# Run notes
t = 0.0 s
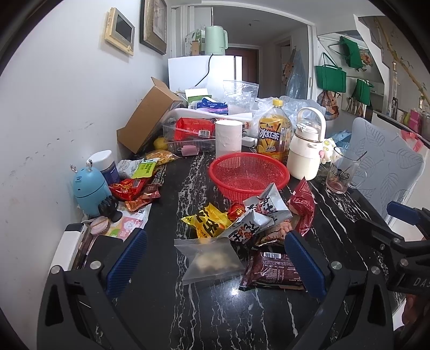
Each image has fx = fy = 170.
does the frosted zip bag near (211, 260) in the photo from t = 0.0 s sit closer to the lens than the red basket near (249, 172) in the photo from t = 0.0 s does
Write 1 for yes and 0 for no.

1

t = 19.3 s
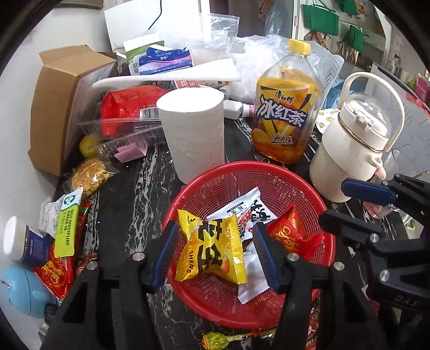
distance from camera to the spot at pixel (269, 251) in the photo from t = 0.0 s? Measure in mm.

Maybe 244 millimeters.

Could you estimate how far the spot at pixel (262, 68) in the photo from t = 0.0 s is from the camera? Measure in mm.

Roughly 3021 millimeters from the viewpoint.

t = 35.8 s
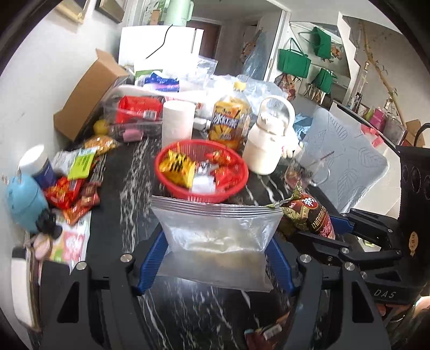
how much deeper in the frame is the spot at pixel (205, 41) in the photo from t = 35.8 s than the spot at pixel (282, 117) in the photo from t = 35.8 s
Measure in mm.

I'd say 2343 millimeters.

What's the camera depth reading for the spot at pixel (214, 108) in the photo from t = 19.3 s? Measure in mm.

It's about 151 millimeters away.

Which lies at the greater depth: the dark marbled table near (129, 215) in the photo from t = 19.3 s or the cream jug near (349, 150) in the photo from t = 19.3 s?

the dark marbled table

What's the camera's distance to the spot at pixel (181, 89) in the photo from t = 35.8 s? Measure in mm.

The depth is 606 millimeters.

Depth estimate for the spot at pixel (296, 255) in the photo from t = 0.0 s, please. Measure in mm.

Somewhere near 87 millimeters.

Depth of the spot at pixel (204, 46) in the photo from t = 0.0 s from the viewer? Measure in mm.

It's about 881 millimeters away.

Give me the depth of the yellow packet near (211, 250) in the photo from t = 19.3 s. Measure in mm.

It's roughly 133 millimeters from the lens.

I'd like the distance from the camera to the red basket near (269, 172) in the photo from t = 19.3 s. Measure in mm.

The red basket near (269, 172) in the photo from t = 19.3 s sits about 195 millimeters away.

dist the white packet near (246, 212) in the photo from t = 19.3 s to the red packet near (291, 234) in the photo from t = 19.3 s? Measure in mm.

~57 millimeters

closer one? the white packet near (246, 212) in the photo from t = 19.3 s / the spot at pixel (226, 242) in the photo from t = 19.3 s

Should be the spot at pixel (226, 242) in the photo from t = 19.3 s.

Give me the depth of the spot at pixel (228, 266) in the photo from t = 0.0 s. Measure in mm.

213 millimeters from the camera.

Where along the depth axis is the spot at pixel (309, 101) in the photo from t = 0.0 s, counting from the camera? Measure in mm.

I'd say 736 millimeters.

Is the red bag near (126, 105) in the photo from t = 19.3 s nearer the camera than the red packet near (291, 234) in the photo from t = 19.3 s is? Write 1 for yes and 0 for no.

0

